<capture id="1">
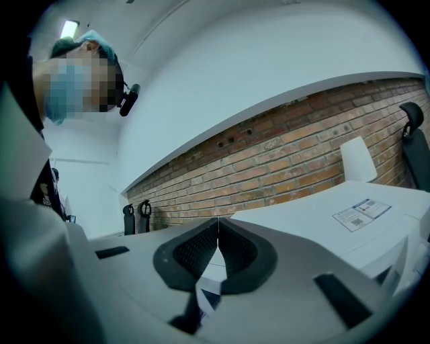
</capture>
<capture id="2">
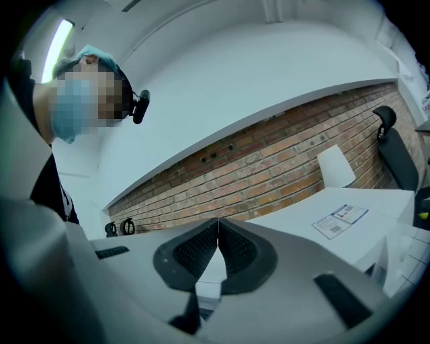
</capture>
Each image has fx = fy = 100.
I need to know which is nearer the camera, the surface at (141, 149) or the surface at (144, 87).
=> the surface at (141, 149)
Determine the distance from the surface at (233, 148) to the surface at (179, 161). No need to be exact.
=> 412 mm
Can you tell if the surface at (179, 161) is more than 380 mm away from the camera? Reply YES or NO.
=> YES
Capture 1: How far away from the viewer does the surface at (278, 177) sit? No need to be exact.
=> 475 mm
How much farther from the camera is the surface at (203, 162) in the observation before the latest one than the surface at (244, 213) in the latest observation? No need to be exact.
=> 182 mm
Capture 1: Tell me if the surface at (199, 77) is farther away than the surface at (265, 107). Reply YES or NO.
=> YES
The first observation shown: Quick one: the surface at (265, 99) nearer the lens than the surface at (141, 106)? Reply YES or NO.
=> YES
